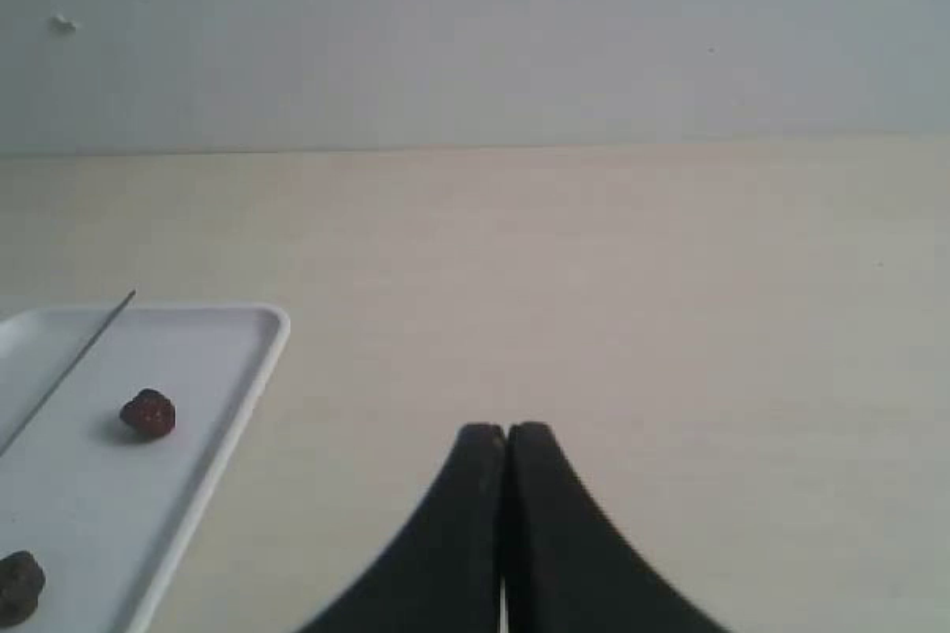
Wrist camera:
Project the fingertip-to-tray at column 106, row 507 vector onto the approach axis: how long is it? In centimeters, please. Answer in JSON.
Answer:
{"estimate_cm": 20.5}
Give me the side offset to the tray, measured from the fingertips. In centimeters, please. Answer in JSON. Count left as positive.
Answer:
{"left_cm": 18.4}
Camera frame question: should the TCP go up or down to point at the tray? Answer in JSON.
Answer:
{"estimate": "down"}
